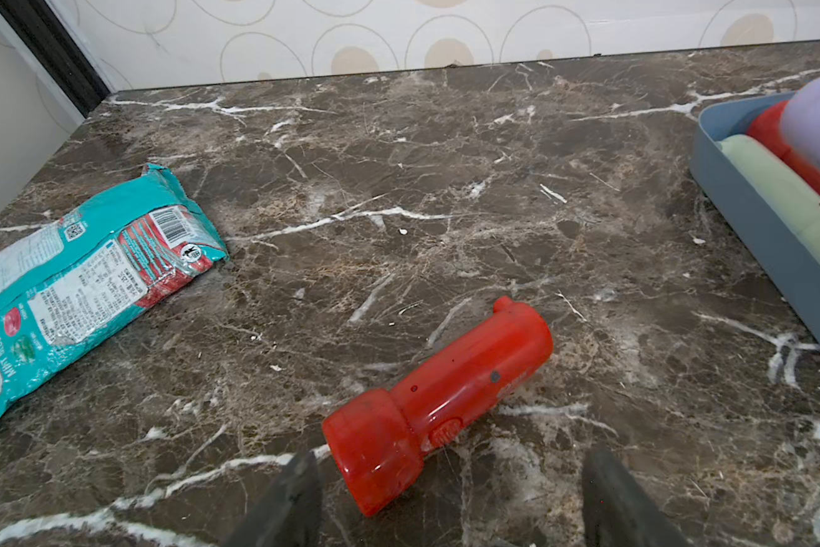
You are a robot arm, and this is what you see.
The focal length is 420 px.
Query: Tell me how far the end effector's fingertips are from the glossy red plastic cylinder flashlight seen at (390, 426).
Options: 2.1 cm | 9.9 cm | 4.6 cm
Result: 9.9 cm
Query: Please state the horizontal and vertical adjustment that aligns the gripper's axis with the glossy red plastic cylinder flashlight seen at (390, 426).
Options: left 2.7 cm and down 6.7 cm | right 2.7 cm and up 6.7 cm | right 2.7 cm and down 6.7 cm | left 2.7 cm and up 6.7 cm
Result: left 2.7 cm and down 6.7 cm
